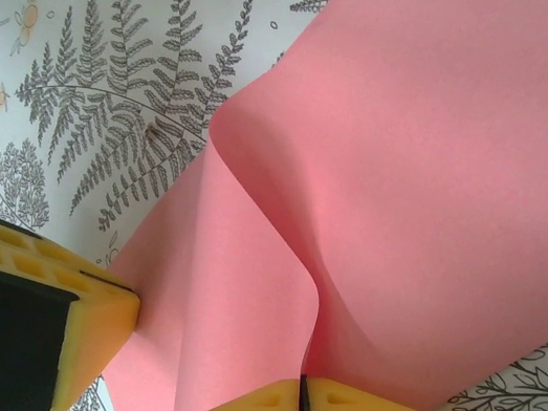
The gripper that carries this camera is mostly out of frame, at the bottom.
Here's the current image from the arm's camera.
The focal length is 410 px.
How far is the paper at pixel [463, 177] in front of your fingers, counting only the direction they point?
1.4 cm.
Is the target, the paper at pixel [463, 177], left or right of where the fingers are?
Right.
